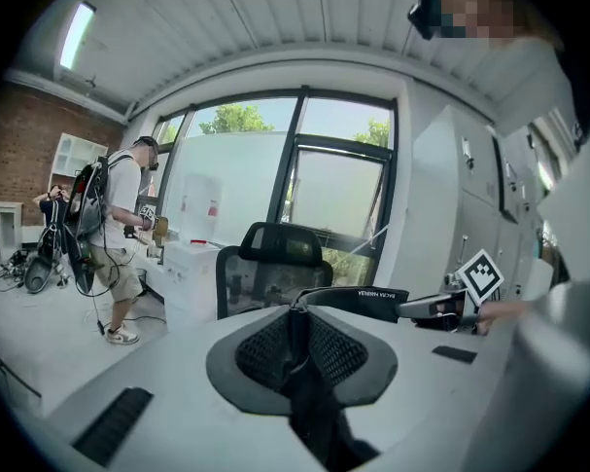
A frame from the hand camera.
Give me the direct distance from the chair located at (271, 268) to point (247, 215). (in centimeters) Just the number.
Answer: 84.9
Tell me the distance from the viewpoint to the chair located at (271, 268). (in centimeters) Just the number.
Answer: 58.7
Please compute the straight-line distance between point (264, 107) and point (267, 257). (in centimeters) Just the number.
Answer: 169.9
